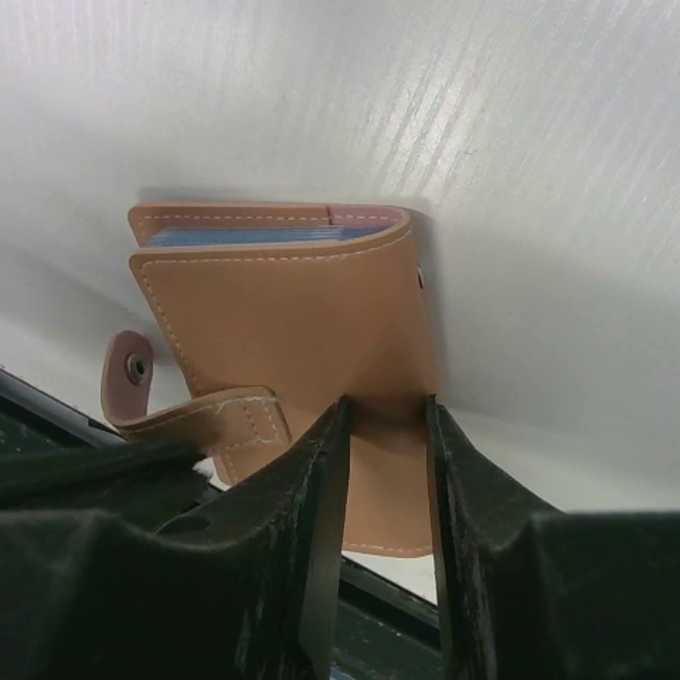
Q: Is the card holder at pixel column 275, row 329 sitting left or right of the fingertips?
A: left
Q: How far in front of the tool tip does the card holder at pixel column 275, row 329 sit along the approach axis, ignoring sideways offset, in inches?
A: 0.4
